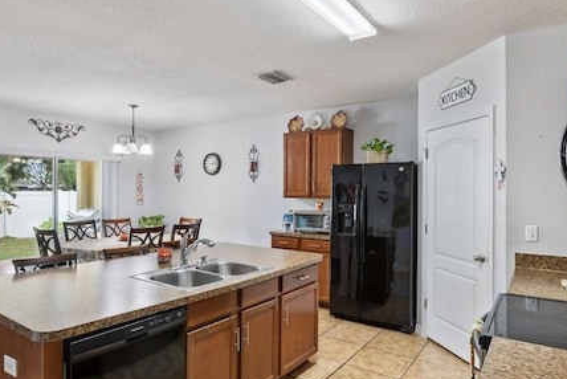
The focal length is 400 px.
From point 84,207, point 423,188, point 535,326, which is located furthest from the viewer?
point 84,207

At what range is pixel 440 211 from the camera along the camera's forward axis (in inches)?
147

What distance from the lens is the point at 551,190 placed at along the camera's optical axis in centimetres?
281

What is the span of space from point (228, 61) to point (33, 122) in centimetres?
362

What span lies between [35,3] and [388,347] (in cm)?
380

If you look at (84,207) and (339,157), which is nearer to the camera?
(339,157)

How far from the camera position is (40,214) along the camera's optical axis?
5.73m

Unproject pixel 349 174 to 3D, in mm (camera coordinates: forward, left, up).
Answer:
(4445, -712, 167)

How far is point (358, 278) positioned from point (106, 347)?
3139 millimetres

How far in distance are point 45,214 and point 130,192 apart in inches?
55.7

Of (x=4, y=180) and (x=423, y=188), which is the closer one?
(x=423, y=188)

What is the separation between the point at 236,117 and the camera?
6.01 m

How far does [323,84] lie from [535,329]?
310 centimetres

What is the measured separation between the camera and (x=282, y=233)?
5130 millimetres

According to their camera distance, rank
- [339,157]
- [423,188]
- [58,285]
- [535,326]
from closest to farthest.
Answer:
[535,326], [58,285], [423,188], [339,157]

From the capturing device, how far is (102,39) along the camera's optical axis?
2.88 m

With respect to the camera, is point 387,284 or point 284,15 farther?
point 387,284

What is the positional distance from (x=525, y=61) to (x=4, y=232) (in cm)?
631

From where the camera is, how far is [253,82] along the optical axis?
4139 mm

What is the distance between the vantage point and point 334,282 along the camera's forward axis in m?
4.54

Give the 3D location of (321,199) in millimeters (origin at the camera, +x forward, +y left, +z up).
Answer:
(5318, -488, -133)

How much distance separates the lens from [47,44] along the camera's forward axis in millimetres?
2948

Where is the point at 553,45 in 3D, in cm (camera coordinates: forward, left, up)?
(280, -181, 97)
